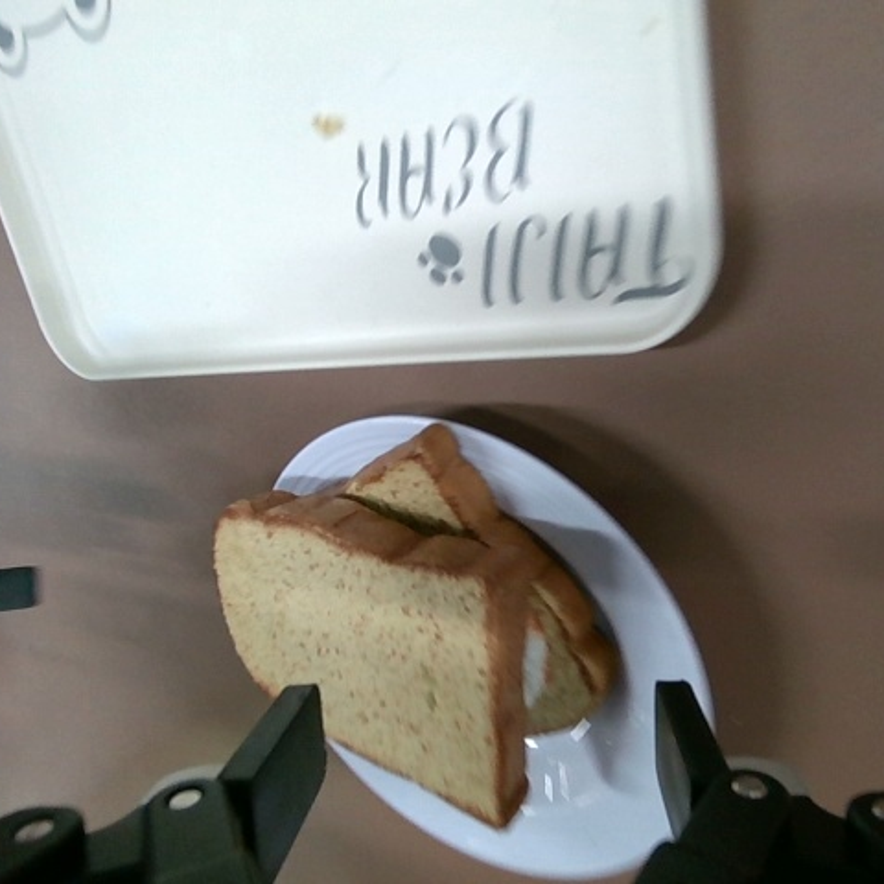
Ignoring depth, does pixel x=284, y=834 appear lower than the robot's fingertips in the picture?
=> yes
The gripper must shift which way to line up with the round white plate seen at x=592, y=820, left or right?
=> right
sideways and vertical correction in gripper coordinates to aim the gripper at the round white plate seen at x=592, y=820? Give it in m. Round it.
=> 0.04 m to the right; 0.12 m down
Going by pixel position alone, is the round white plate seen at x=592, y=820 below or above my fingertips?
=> below
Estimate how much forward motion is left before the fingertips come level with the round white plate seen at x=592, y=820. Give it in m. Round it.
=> ~0.13 m
